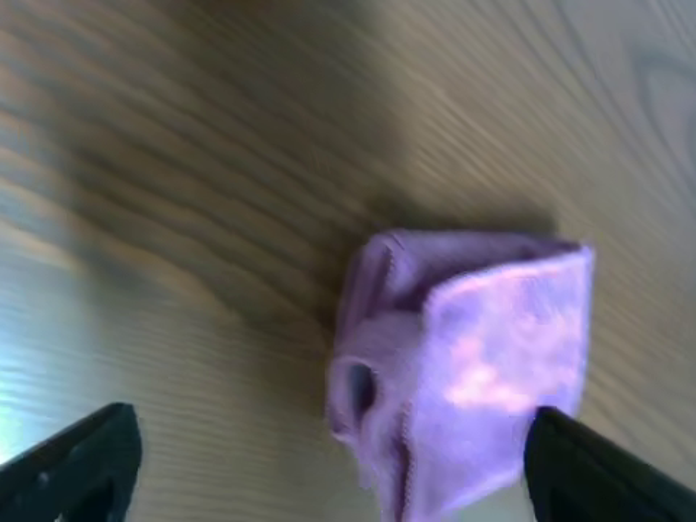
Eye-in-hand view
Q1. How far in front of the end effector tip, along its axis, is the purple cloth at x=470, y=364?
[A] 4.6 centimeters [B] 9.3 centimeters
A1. B

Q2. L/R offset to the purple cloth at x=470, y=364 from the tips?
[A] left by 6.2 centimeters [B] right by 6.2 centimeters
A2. B

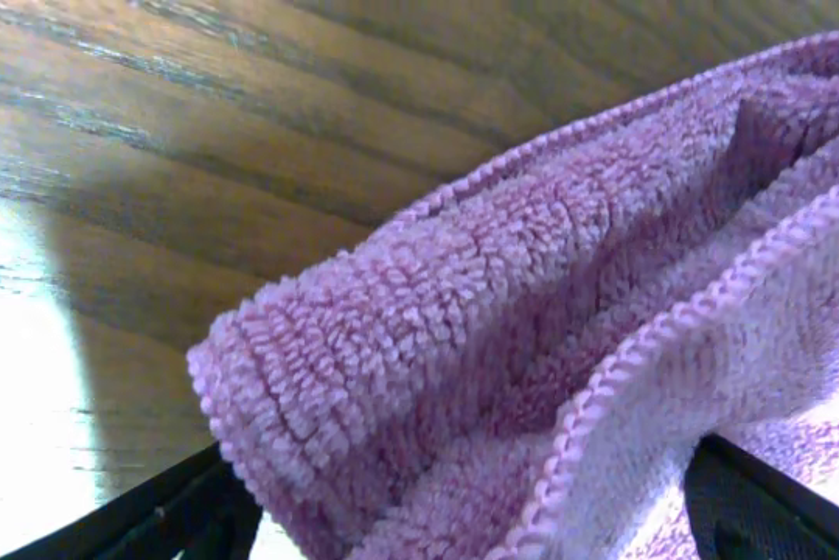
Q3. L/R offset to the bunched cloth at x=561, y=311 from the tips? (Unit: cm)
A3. right by 1.6 centimeters

